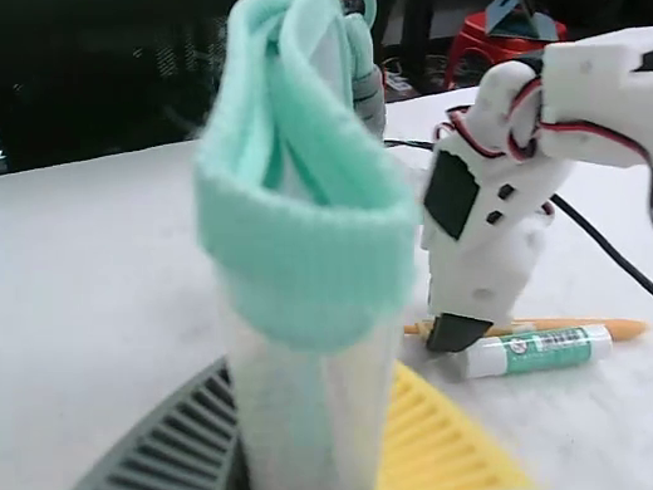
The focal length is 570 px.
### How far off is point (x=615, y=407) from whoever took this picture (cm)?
28.2 centimetres.

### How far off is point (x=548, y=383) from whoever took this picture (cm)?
29.4 centimetres.

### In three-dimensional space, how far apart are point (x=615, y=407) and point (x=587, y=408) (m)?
0.014 metres.

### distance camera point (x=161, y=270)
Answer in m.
0.367 metres.

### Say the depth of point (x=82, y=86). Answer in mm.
580 millimetres.

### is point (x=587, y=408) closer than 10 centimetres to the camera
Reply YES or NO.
NO.

